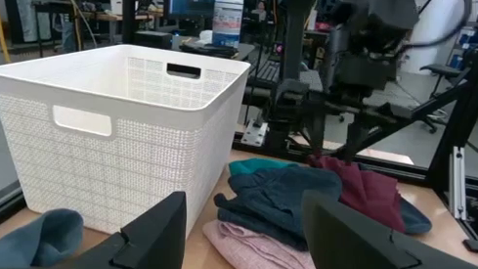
Q1. Determine the left-right offset of the navy fabric seen at column 263, row 209 from the fingertips. Report lengths in centimetres.
A1. 5.8 right

Q2. Do I correct left or right to get aligned with the cloth seen at column 276, row 266?
A2. right

Q3. How far must the end effector move forward until its tips are level with the navy fabric seen at column 263, row 209 (centimetres)? Just the number.
A3. 28.0

